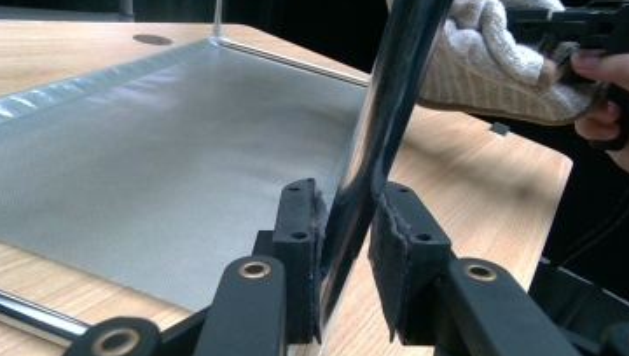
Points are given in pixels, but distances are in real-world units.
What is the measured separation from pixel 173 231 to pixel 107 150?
0.097 m

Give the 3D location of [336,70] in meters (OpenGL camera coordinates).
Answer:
(0.032, 0.159, -0.570)

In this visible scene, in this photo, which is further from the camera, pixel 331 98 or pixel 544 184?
pixel 331 98

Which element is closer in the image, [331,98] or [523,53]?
[523,53]

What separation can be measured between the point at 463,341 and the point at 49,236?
0.199 meters

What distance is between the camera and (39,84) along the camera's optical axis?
32.3 cm

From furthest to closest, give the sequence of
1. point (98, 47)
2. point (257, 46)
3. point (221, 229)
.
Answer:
point (257, 46) > point (98, 47) > point (221, 229)

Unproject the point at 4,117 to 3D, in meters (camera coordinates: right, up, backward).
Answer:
(-0.220, 0.043, -0.265)

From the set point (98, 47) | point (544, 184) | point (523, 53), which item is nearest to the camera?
point (523, 53)

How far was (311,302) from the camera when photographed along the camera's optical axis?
0.262ft

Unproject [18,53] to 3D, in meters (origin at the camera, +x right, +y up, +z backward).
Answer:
(-0.293, 0.123, -0.371)

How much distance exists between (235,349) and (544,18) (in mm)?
326

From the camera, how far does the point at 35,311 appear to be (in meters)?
0.149

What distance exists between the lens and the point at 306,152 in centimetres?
32.8

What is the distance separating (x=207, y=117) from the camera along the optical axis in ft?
1.126

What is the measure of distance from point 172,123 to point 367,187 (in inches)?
10.61

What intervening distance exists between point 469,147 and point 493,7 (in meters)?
0.180

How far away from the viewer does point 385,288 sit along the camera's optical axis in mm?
87

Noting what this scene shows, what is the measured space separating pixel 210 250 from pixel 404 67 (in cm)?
15.8

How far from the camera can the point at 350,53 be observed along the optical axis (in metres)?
1.373

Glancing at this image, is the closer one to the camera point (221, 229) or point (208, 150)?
point (221, 229)

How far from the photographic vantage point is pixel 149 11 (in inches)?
80.01

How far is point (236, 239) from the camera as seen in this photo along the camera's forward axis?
215mm
